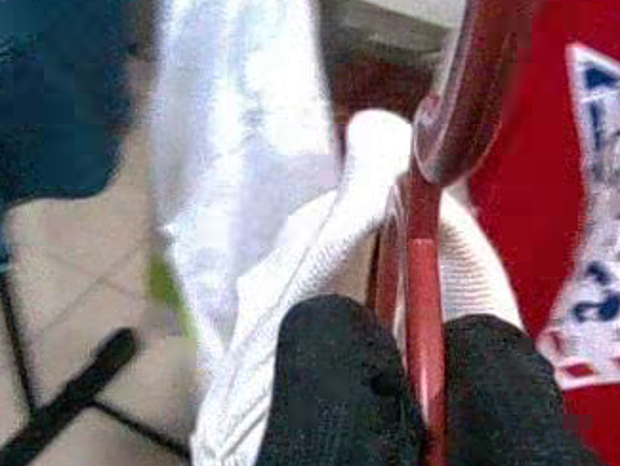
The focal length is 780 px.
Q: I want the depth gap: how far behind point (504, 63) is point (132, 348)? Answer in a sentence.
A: Depth difference is 105.9 cm.
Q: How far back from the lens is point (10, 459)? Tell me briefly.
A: Somewhere near 94.7 cm.
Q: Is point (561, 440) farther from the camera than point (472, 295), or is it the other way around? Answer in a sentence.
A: Point (472, 295) is farther.
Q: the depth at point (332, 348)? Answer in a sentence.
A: Its depth is about 7.8 cm.
